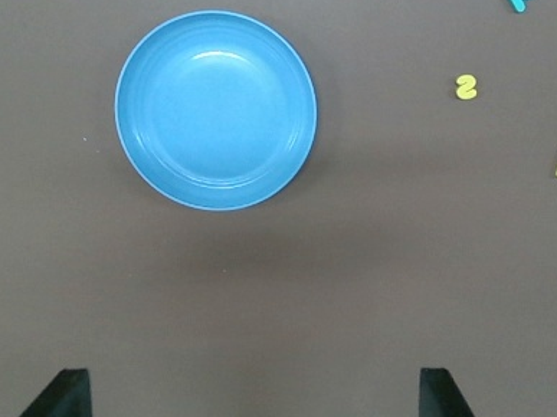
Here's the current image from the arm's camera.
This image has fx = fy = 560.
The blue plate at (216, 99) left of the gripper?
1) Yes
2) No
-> 1
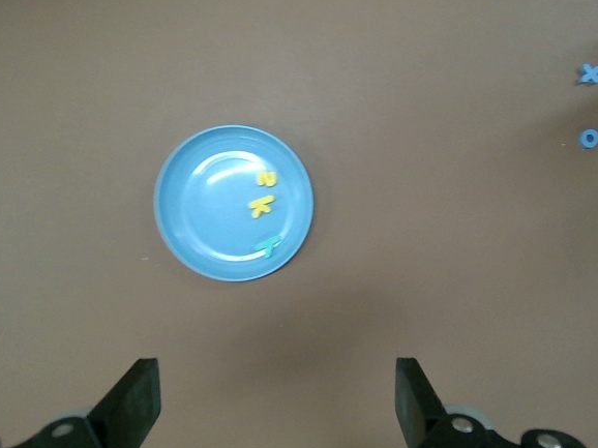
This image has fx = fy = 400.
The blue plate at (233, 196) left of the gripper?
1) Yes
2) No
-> 1
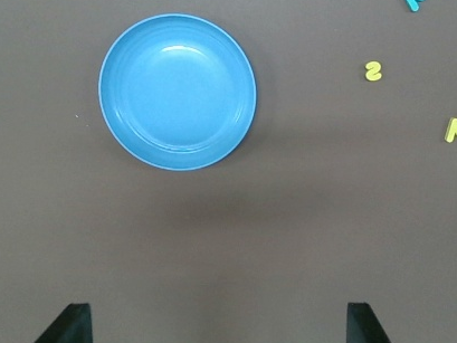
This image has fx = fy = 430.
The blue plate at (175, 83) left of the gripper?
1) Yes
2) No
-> 1
